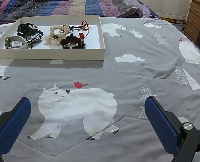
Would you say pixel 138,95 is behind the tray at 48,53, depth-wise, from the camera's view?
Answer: no
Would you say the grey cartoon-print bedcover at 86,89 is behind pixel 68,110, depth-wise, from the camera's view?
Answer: yes
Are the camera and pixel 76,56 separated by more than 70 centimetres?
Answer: no
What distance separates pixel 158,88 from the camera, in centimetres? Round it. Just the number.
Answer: 29
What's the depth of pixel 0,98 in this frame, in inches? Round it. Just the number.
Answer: 10
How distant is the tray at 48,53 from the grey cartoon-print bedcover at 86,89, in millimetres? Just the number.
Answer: 137
